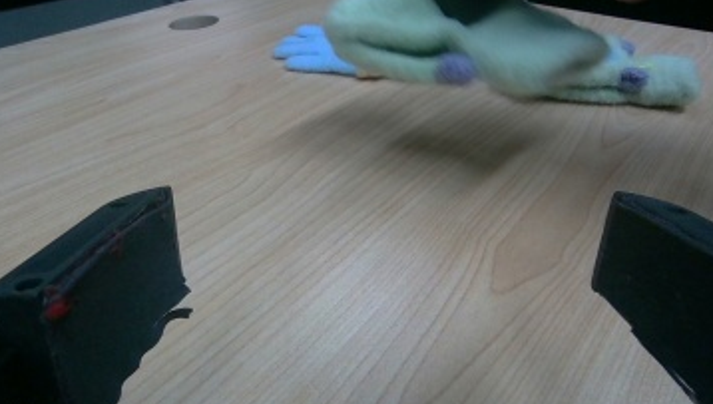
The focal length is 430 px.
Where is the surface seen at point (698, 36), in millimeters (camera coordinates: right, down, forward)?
(293, -142, 372)

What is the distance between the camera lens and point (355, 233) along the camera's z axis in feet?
0.61

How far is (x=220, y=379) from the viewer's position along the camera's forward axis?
135 mm

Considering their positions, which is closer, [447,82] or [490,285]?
[490,285]

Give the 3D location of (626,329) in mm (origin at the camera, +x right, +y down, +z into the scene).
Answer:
(91, 43, 147)

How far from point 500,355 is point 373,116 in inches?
6.54

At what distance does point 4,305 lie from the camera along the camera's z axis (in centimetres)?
5.5

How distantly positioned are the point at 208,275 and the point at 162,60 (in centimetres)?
25.4

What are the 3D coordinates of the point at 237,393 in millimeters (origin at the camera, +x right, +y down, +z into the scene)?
(-36, 58, 132)

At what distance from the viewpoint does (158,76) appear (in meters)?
0.33

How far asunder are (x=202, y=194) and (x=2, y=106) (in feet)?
0.65

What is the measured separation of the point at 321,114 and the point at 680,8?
0.39 meters

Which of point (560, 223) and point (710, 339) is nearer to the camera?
point (710, 339)

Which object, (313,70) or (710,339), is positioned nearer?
(710,339)

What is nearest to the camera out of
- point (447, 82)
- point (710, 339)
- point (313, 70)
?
point (710, 339)

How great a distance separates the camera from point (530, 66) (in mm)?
175

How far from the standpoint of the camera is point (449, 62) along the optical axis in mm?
183

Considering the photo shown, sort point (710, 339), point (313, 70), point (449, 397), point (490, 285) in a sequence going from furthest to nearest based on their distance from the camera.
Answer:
point (313, 70)
point (490, 285)
point (449, 397)
point (710, 339)

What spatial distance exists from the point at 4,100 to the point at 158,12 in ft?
0.71

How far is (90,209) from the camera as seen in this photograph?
0.20m

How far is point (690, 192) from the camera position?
0.671 feet

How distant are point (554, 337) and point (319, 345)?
7.8 centimetres

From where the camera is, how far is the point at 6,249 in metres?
0.18
